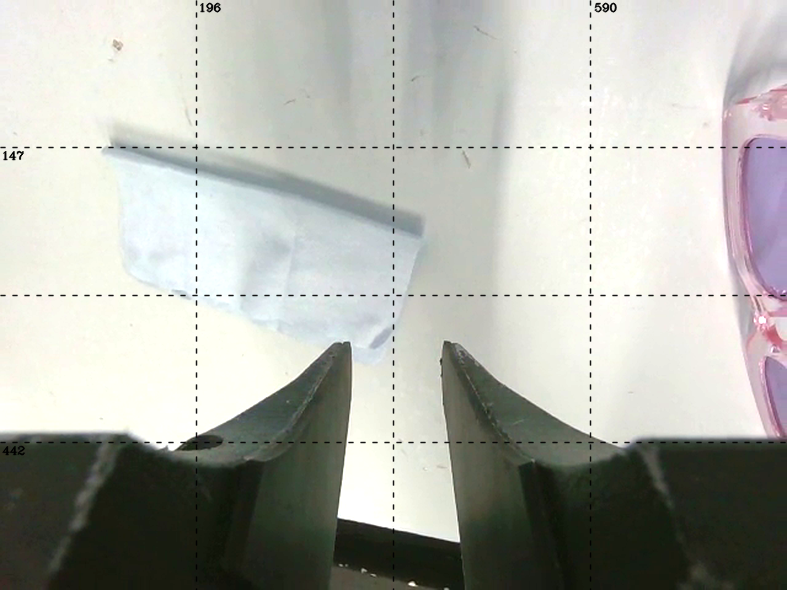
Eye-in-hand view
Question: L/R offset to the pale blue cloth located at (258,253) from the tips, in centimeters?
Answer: 6.1 cm to the left.

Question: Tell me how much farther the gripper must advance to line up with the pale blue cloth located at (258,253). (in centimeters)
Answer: 6.8 cm.

